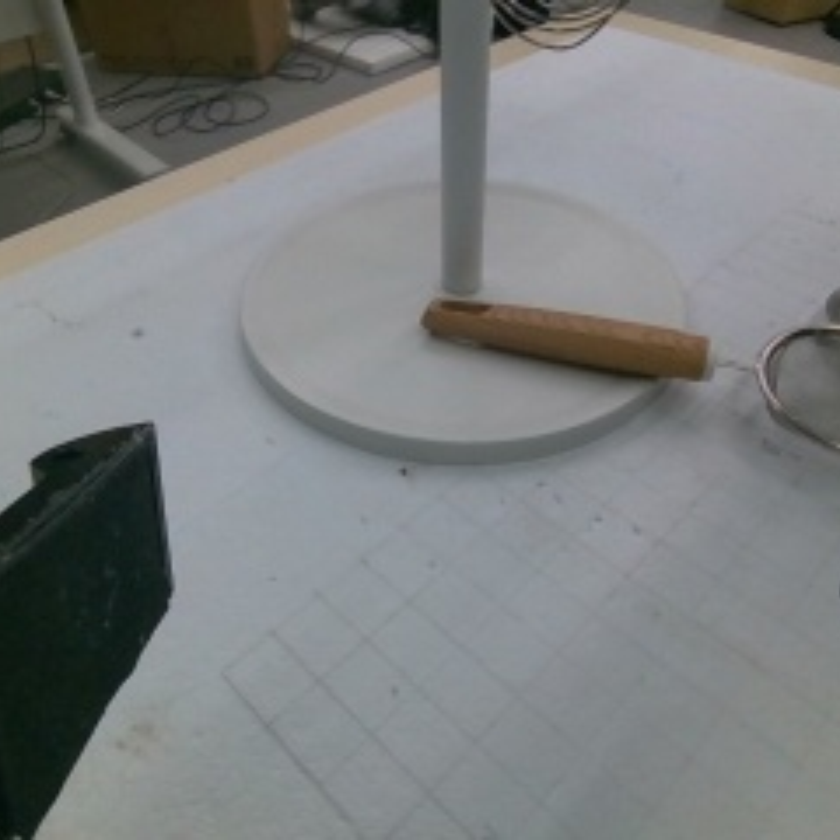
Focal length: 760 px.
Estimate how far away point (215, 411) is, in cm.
31.9
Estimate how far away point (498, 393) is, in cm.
31.0
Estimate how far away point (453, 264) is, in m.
0.348
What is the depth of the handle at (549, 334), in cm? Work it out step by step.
Real span: about 11.9 cm
Edges: (426, 314), (712, 362)
Span in pixels = sqrt((712 - 426)^2 + (362 - 314)^2) = 290 px
Depth = focal length * real span / span in pixels = 760 * 11.9 / 290 = 31.2 cm
